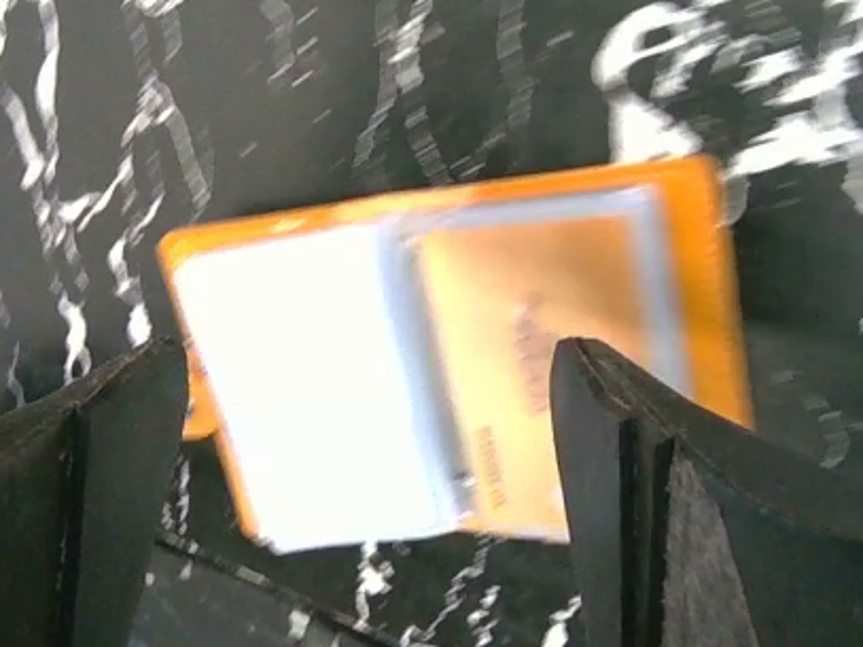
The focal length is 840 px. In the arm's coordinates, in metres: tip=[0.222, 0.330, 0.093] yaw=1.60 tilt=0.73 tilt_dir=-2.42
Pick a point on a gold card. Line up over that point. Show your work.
Gold card: at (512, 287)
Going straight down, the gripper lands at: (503, 251)
Error right in the picture ≈ 0.003 m
Error up in the picture ≈ -0.009 m
Picture right, in the arm's axes = (cos(yaw), sin(yaw)) = (cos(1.60), sin(1.60)) = (-0.029, 1.000)
Picture up, in the arm's axes = (-sin(yaw), cos(yaw)) = (-1.000, -0.029)
Move = error right × picture right + error up × picture up = 0.003 × (-0.029, 1.000) + (-0.009) × (-1.000, -0.029) = (0.009, 0.003) m
New position = tip + move = (0.222, 0.330) + (0.009, 0.003) = (0.231, 0.333) m
Distance to move = √(0.009² + 0.003²) = 0.009 m
Lined up before the move (within 0.02 m)? 0.009 < 0.02, so yes
